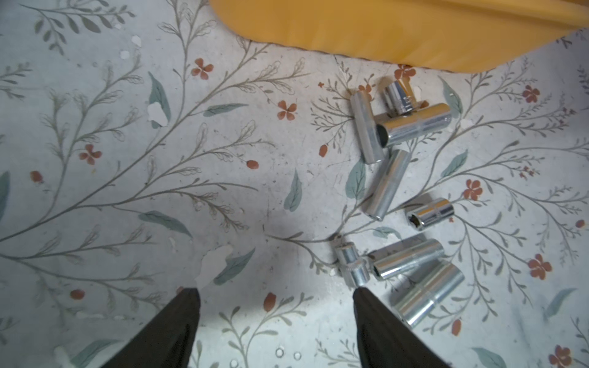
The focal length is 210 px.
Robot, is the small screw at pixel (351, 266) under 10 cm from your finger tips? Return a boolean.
true

